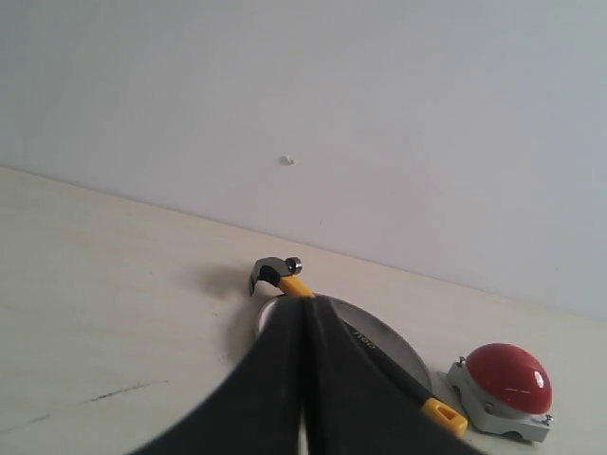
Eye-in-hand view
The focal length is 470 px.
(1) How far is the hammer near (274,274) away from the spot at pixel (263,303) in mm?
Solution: Approximately 37 millimeters.
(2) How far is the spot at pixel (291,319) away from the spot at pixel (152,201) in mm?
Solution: Approximately 613 millimeters.
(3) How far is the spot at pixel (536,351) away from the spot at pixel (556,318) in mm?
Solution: Approximately 189 millimeters.
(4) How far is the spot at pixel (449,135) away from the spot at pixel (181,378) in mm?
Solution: Approximately 507 millimeters.
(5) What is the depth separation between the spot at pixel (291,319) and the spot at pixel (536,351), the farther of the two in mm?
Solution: Approximately 603 millimeters.
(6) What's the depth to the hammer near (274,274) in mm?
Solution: Approximately 558 millimeters.
